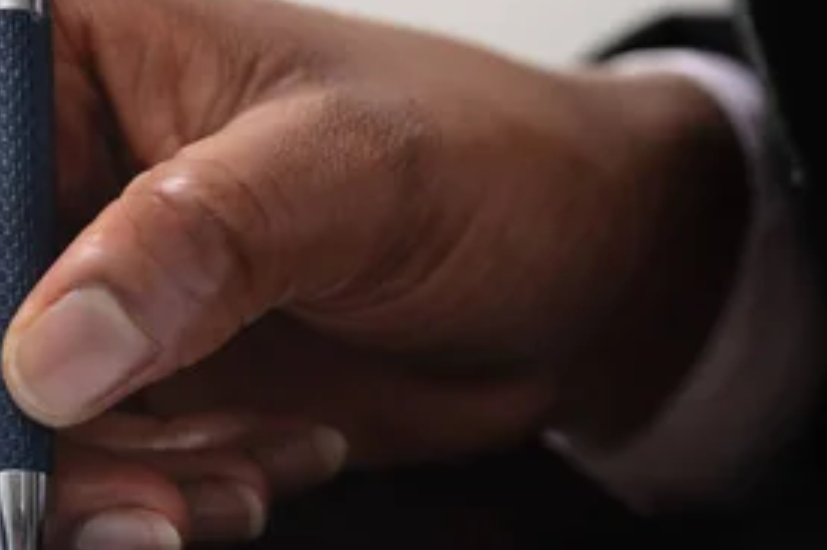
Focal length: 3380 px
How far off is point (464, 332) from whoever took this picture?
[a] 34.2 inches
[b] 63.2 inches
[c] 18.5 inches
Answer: [c] 18.5 inches
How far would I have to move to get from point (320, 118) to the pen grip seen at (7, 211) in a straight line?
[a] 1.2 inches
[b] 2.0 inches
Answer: [b] 2.0 inches
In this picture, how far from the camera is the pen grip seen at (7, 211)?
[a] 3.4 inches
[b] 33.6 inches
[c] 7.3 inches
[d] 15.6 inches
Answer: [d] 15.6 inches
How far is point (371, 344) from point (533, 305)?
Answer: 0.9 inches
